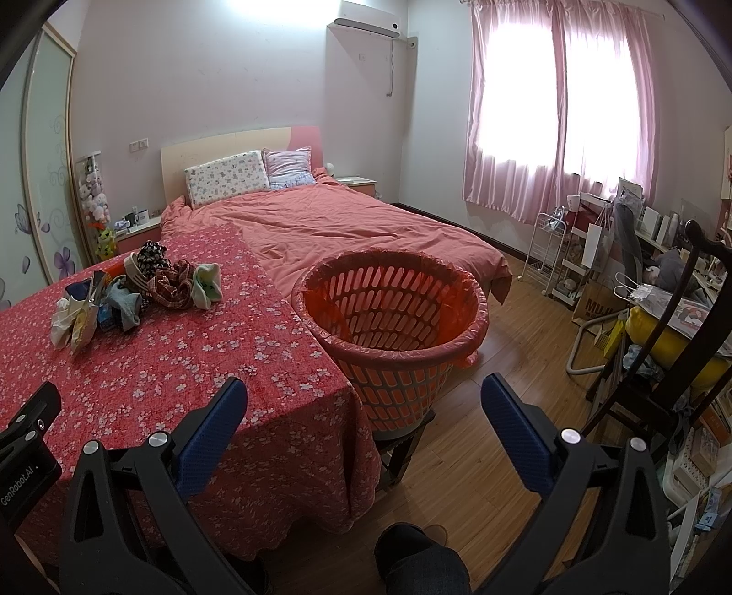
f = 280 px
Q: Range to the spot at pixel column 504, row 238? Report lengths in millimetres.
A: 2385
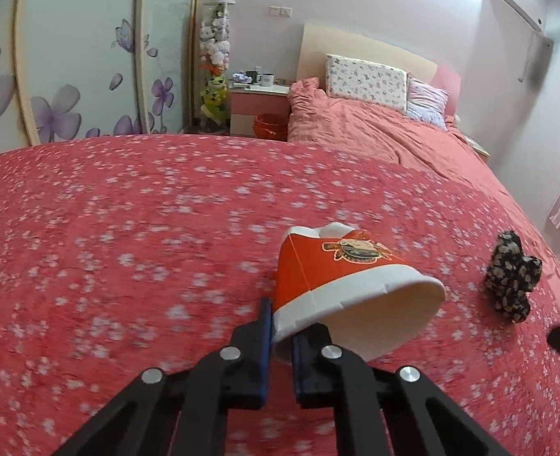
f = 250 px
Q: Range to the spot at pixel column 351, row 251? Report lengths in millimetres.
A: 108
